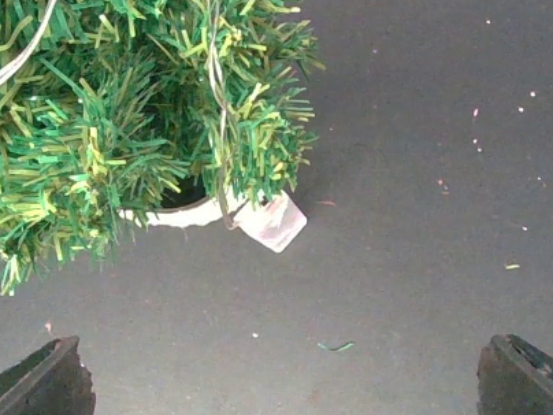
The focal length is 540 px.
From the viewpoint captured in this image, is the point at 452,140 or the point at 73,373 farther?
the point at 452,140

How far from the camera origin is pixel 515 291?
0.35 m

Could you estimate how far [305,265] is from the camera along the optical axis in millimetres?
378

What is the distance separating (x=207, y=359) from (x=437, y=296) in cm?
16.3

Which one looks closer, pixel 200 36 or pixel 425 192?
pixel 200 36

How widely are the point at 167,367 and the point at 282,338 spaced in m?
0.09

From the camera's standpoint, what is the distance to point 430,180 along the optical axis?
373mm

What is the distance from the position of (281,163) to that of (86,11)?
9.1cm

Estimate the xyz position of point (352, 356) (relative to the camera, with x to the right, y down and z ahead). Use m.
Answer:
(0.050, 0.099, 0.362)

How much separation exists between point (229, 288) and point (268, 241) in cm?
4.9

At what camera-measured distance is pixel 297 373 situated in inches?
14.41

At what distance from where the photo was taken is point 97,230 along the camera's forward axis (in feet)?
0.69

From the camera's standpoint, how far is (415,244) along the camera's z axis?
0.37 m

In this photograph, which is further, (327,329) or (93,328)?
(93,328)

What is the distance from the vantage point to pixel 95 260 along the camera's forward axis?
1.330 feet

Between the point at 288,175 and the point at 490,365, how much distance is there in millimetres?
136

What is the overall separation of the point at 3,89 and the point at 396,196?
0.904ft

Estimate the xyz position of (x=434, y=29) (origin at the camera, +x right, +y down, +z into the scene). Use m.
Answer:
(0.118, -0.132, 0.392)

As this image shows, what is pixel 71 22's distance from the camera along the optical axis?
171 mm

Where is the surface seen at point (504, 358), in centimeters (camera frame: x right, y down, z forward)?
(3.6, 2.4, 8.7)

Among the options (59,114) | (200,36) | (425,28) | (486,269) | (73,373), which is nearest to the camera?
(73,373)

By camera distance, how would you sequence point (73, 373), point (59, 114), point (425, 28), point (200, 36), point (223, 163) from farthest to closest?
1. point (425, 28)
2. point (223, 163)
3. point (200, 36)
4. point (59, 114)
5. point (73, 373)

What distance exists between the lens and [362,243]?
37.4 centimetres
